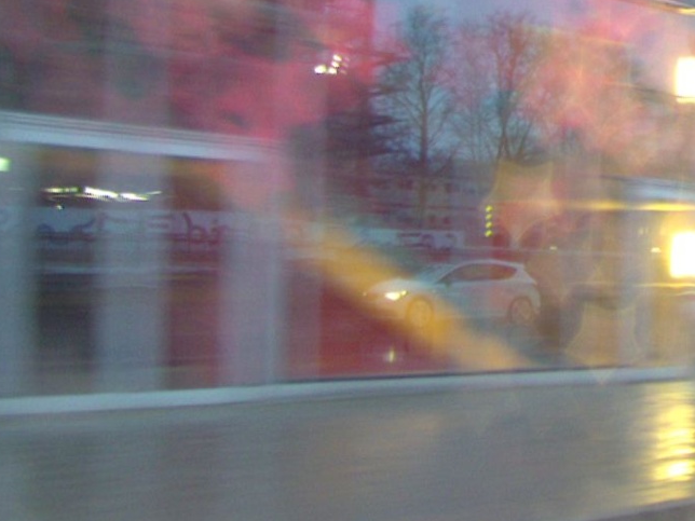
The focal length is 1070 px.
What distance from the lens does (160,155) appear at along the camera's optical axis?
1016 cm

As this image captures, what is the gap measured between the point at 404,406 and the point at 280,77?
10.6ft

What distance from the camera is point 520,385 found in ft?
38.3

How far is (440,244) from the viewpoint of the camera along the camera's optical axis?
6823 cm

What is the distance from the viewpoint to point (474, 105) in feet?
37.7

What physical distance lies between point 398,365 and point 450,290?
12778 millimetres

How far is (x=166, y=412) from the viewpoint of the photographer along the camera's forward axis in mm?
9992

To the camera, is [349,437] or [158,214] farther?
[158,214]

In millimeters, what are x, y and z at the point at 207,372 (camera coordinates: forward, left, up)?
(10325, 1210, -996)

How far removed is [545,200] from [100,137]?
3016 centimetres

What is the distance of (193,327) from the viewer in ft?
33.9

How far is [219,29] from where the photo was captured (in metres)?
10.3

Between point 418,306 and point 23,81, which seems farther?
point 418,306

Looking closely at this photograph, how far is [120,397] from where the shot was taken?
10040 millimetres

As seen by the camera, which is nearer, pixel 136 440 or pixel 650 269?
pixel 136 440

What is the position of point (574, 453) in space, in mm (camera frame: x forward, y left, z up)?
(8200, -1762, -1454)

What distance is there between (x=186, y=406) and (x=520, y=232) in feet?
89.2

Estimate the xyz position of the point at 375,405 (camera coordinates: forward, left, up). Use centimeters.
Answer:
(1083, -30, -138)

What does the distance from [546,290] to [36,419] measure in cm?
2038

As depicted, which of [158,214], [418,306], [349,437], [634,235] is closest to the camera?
[349,437]

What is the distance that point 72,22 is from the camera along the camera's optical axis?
32.2ft

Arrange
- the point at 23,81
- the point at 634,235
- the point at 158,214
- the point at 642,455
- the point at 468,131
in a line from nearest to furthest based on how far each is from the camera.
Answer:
1. the point at 642,455
2. the point at 23,81
3. the point at 158,214
4. the point at 468,131
5. the point at 634,235

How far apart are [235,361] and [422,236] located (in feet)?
189
